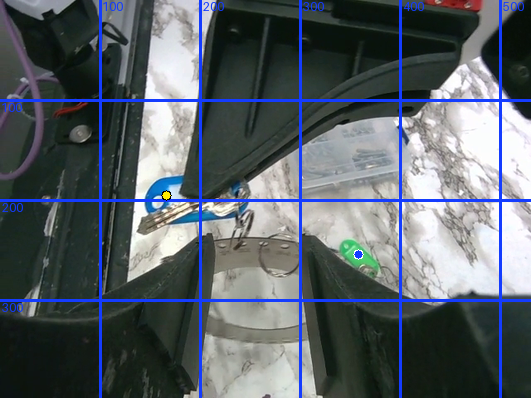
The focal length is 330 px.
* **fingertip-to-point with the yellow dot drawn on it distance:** 46 mm.
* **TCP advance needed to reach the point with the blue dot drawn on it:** 104 mm.
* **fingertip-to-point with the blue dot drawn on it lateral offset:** Right 106 mm.
